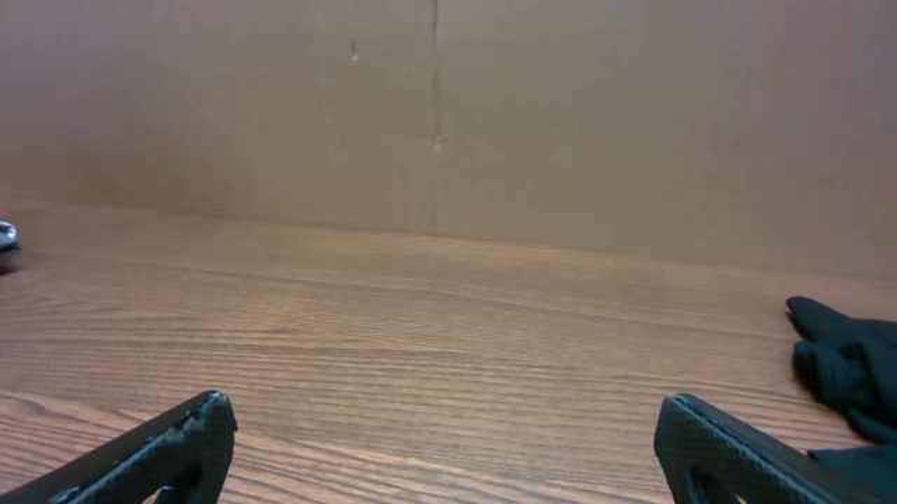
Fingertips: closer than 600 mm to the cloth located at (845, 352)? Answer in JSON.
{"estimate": true}
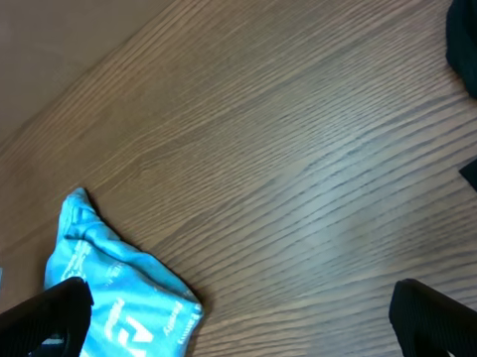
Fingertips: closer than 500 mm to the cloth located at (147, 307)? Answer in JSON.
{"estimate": true}
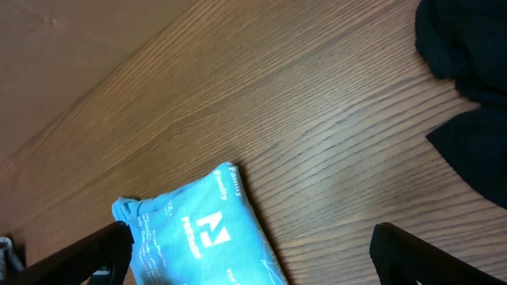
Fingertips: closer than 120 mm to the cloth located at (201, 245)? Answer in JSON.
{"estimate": false}
